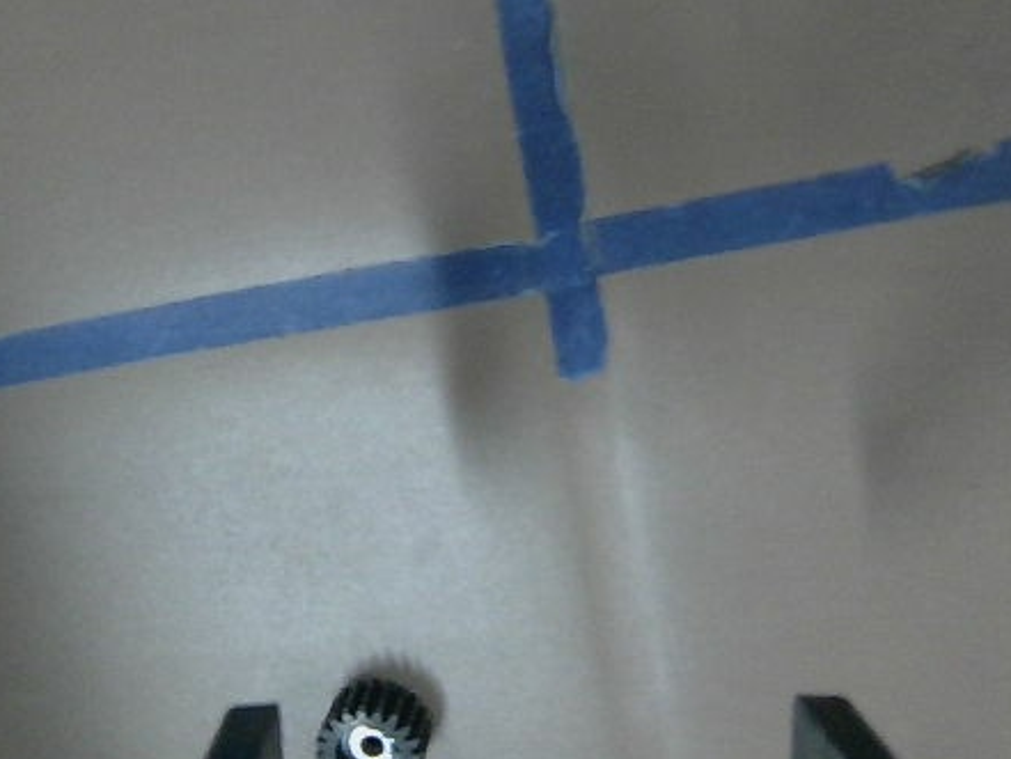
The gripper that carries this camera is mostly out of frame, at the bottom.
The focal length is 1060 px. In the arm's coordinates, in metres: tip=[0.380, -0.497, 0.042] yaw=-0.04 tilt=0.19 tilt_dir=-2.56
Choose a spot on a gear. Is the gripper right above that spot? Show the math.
Gear: at (374, 728)
Spot straight below the gripper: (556, 613)
Offset right in the picture ≈ -0.036 m
Offset up in the picture ≈ -0.023 m
Picture right, in the arm's axes = (cos(yaw), sin(yaw)) = (cos(-0.04), sin(-0.04)) = (0.999, -0.040)
Picture up, in the arm's axes = (-sin(yaw), cos(yaw)) = (0.040, 0.999)
Move = offset right × picture right + offset up × picture up = -0.036 × (0.999, -0.040) + (-0.023) × (0.040, 0.999) = (-0.037, -0.022) m
Target = tip + move = (0.380, -0.497) + (-0.037, -0.022) = (0.343, -0.519) m
Length of the move = √((-0.037)² + (-0.022)²) = 0.043 m
Lined up (within 0.02 m)? 0.043 ≥ 0.02, so no
